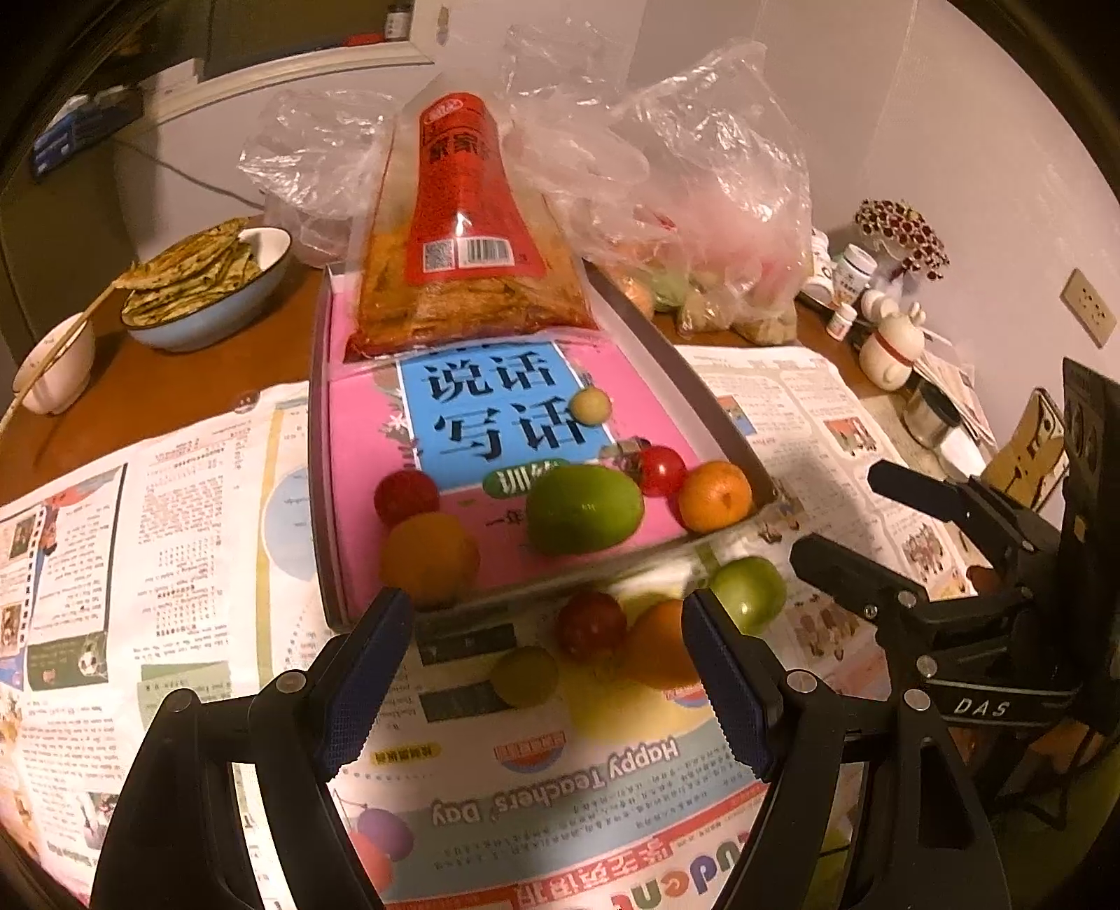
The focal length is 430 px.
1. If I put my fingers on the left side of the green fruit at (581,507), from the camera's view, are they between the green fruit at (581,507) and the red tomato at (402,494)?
Yes
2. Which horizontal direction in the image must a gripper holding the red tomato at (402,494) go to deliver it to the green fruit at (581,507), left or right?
Right
